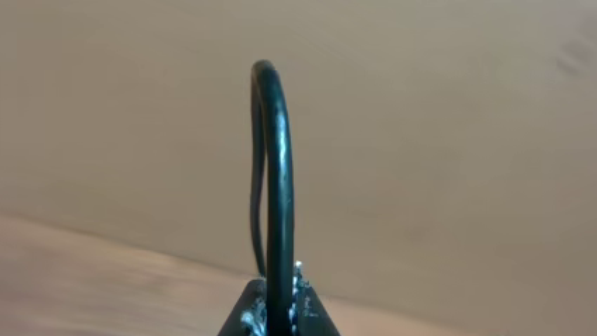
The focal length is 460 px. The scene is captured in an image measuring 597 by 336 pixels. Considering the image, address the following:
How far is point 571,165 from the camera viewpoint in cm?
66.0

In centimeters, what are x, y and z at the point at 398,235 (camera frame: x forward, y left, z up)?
(75.8, -16.3, -11.0)

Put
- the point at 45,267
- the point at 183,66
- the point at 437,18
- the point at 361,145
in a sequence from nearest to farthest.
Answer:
1. the point at 437,18
2. the point at 183,66
3. the point at 361,145
4. the point at 45,267

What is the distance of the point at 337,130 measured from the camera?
2.132 ft

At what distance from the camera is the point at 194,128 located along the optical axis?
2.169ft

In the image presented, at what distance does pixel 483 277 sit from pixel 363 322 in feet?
0.74

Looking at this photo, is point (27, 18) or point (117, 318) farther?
point (117, 318)

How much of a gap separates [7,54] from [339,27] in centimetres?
45.5

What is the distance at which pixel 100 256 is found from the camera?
29.87 inches

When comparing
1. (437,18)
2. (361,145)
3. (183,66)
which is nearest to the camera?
(437,18)

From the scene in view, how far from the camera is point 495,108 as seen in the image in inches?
24.26

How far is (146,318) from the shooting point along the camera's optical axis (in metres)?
0.70

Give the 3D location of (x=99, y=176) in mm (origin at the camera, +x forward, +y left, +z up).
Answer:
(719, 318, -13)

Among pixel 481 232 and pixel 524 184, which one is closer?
pixel 524 184

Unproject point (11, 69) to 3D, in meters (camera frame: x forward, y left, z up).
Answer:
(0.621, 0.403, 0.138)

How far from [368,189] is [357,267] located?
172 mm

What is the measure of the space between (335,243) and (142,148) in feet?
1.14

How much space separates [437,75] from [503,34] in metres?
0.09

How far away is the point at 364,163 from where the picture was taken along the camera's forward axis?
68.0 centimetres

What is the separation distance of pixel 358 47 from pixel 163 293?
0.49 meters

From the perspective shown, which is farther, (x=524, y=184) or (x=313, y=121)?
(x=524, y=184)

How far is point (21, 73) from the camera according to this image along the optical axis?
0.62 meters

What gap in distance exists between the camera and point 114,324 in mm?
682
